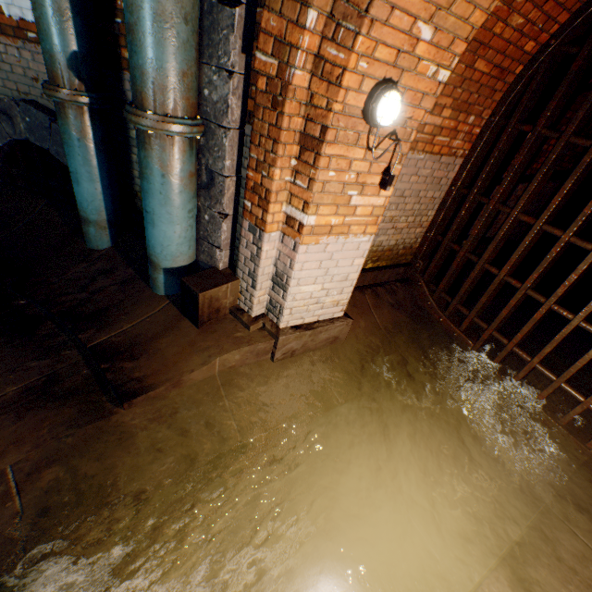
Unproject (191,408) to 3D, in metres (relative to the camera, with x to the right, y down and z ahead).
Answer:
(-0.96, 1.03, 2.72)

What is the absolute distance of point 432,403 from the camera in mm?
3566

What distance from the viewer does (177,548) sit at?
6.77 ft

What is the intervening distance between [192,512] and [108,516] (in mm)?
577

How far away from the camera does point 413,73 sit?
80.7 inches

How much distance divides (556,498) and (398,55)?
402 cm

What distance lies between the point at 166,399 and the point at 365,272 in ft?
9.94

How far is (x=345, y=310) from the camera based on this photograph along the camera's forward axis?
3.90 meters

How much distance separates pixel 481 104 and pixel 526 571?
4524 mm

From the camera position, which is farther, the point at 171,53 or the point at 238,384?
the point at 238,384

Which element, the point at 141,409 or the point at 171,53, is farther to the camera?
the point at 141,409

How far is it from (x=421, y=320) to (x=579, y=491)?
2428 mm

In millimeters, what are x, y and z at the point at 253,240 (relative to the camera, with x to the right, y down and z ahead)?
(-400, -523, 2812)

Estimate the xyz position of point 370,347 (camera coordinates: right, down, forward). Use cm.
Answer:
(98, 67, 389)

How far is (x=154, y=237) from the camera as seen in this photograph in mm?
2994

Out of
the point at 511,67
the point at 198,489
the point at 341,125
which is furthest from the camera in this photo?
the point at 511,67

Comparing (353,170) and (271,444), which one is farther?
(271,444)

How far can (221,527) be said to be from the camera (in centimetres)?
220

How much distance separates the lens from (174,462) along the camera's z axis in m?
2.37

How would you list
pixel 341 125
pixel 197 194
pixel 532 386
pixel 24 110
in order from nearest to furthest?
pixel 341 125, pixel 197 194, pixel 24 110, pixel 532 386

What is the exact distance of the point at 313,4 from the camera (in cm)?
173

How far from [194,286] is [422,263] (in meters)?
3.55

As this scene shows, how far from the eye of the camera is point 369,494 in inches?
103
